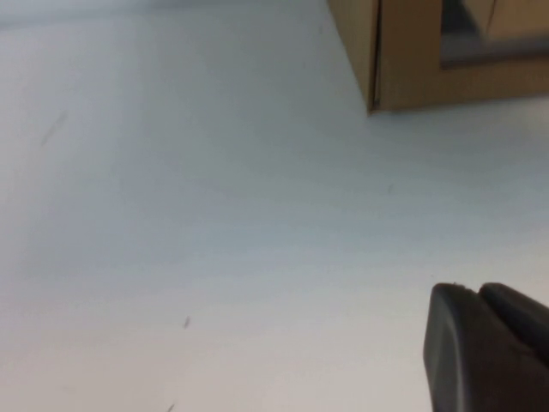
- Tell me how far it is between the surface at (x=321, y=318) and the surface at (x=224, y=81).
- 30.9 centimetres
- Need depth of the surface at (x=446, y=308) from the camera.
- 10.4 centimetres
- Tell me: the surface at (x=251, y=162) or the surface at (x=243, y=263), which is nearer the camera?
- The surface at (x=243, y=263)
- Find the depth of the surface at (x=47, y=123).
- 49.5 centimetres
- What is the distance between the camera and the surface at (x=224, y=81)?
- 51.9 centimetres
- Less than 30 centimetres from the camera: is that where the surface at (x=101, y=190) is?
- Nope
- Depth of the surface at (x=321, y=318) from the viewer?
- 28.6 centimetres
